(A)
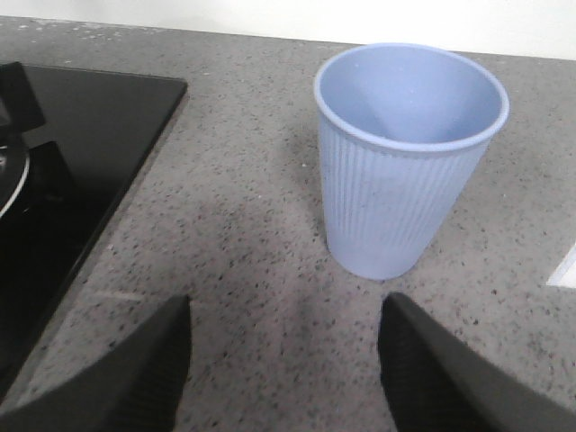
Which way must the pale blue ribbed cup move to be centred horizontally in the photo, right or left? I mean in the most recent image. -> Left
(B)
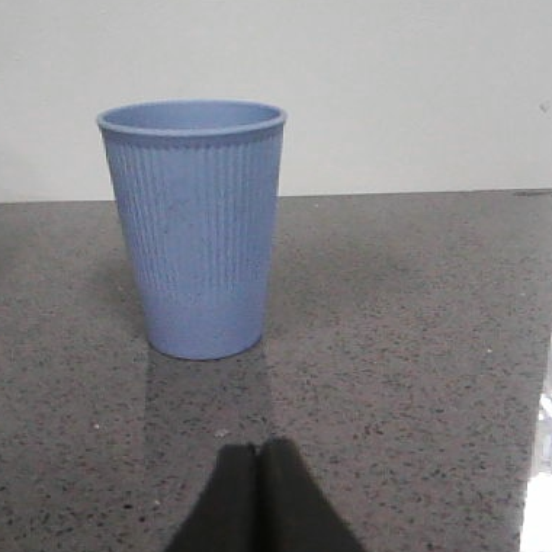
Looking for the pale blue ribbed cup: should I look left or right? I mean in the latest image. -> Left
